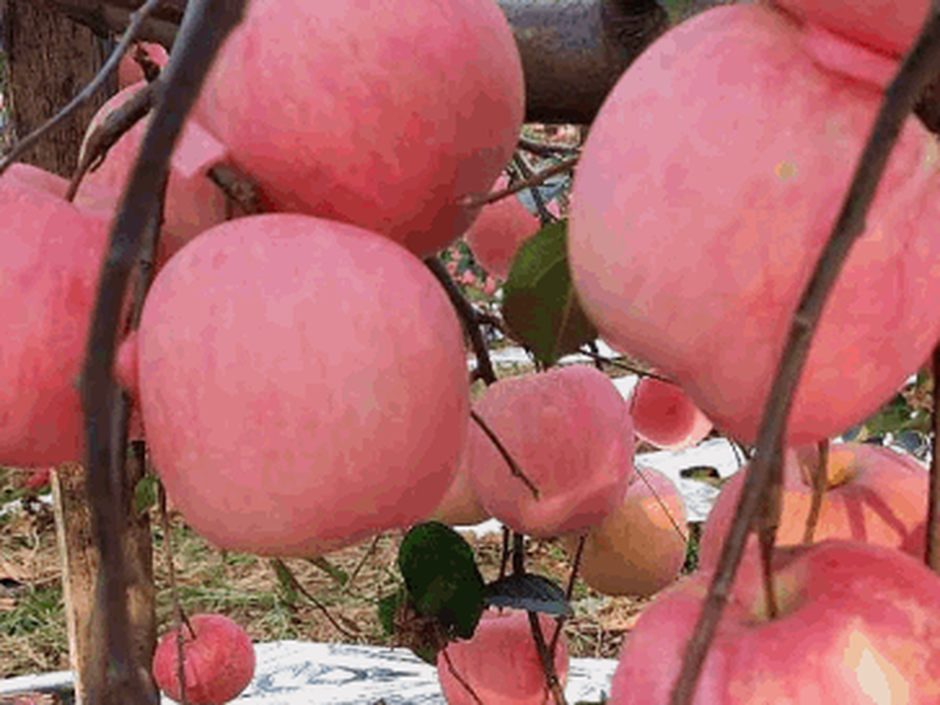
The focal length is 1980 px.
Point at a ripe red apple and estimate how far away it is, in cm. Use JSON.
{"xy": [762, 224], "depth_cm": 40.7}
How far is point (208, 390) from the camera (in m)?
0.455
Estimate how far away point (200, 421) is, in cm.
45.8
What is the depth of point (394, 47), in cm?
47.4
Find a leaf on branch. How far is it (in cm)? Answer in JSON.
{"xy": [545, 299], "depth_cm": 64.0}
